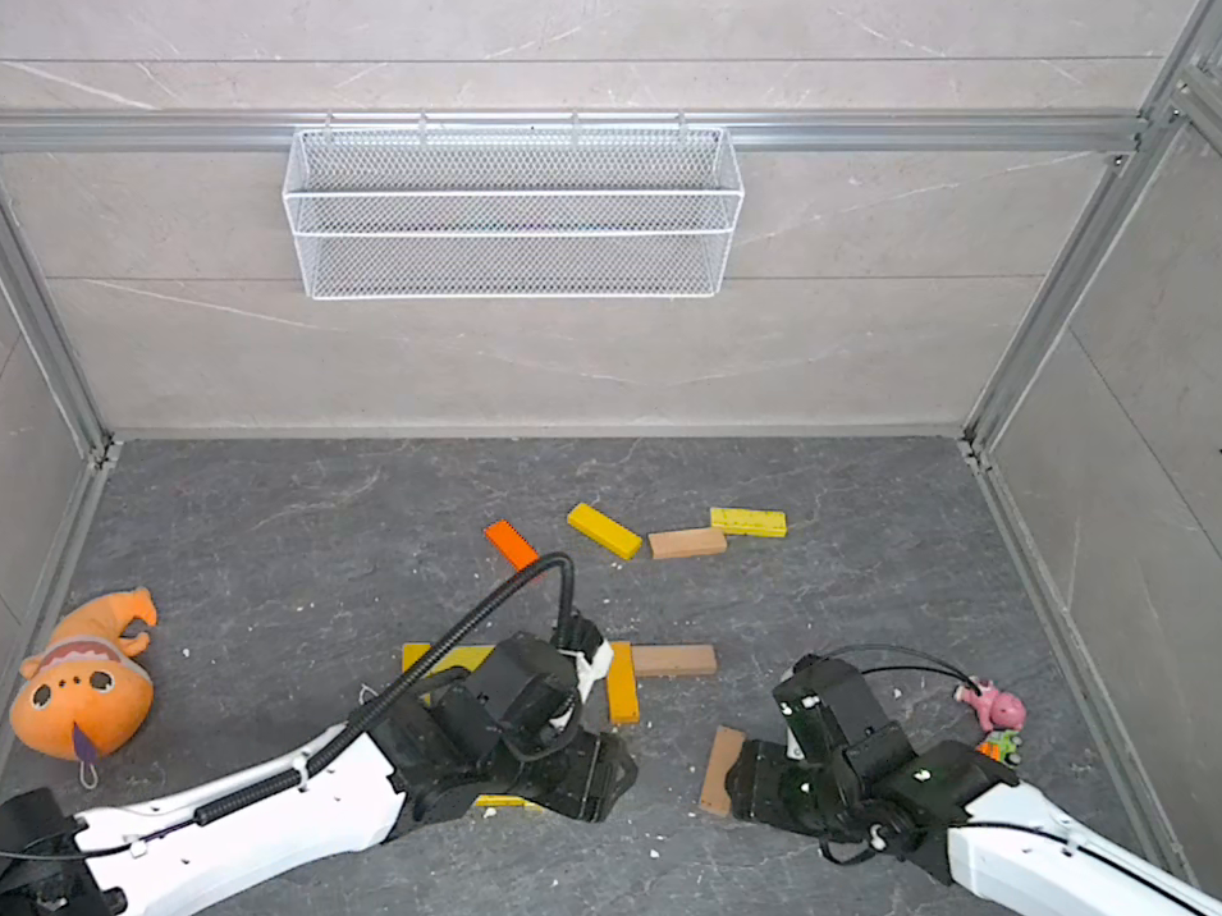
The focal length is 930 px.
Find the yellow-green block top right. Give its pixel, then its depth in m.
(730, 520), 1.128 m
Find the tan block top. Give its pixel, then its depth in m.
(671, 544), 1.113 m
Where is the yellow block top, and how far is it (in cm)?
(605, 532), 112.0 cm
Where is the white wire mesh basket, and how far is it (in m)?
(609, 230), 0.952 m
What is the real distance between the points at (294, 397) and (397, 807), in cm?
76.4
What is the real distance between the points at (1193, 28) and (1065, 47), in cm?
10.5
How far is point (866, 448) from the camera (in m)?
1.224
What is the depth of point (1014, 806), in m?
0.571
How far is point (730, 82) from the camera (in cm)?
91.0
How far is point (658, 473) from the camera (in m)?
1.194
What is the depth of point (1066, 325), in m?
1.108
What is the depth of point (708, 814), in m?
0.903
